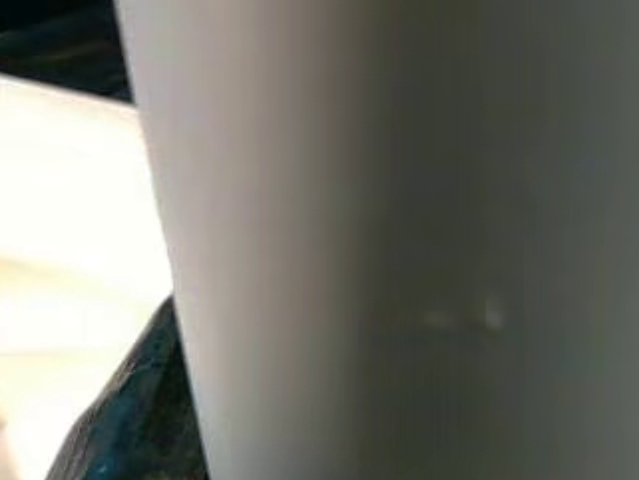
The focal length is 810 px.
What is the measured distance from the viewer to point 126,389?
68 millimetres

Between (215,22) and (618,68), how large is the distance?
0.02 m

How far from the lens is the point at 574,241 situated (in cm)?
4.7

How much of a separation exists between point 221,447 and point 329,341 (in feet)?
0.04

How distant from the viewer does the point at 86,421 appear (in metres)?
0.07

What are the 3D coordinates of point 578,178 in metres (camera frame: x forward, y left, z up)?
(0.045, -0.015, 0.003)

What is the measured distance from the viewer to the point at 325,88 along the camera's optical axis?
4.4cm

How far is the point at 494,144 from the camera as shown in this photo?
0.04 m

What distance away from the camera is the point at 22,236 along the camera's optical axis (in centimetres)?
33.9

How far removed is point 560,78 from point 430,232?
1.2cm

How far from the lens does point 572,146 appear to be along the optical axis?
0.143 feet

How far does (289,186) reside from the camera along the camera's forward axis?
4.9 centimetres

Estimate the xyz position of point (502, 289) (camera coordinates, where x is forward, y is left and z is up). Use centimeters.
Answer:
(4.9, -1.1, -0.3)

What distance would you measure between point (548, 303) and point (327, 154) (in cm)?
1.6

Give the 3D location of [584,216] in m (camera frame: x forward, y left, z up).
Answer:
(0.046, -0.015, 0.001)

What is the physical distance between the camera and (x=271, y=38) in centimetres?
4.4
